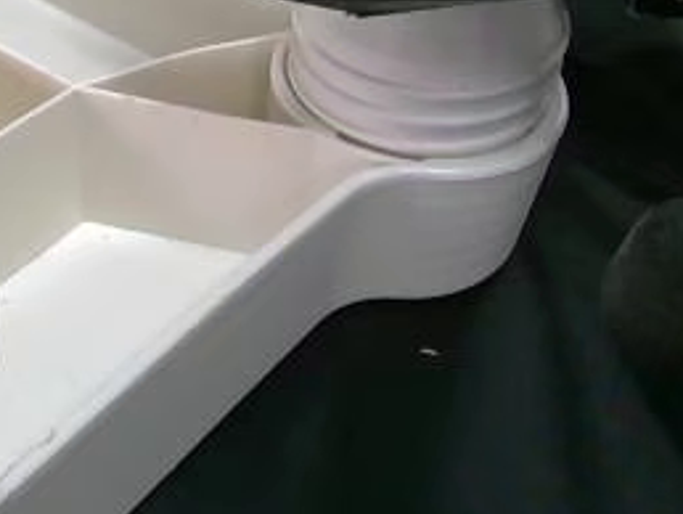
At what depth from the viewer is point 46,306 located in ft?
0.572

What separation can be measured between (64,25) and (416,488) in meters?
0.127

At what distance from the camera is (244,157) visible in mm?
184

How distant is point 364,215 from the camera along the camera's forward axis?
0.185 m

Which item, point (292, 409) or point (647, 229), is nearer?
point (647, 229)

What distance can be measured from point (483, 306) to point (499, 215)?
20mm

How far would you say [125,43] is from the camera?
22.8 centimetres

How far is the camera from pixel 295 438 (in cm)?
18.3

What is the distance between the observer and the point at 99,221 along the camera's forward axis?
0.629 feet

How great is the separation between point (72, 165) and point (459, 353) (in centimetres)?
7.7

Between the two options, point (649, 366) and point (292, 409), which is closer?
point (649, 366)

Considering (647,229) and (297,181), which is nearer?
(647,229)

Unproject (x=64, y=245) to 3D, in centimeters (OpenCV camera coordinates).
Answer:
(-4.9, -0.2, 18.6)

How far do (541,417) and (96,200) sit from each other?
86 mm

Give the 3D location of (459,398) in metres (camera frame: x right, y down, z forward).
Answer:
(0.020, 0.024, 0.191)

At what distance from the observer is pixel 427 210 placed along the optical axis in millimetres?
190

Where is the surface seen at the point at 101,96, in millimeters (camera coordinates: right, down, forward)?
(-41, -27, 180)

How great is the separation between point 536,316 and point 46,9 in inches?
4.93

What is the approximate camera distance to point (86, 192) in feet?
0.619

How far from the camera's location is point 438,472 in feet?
0.592
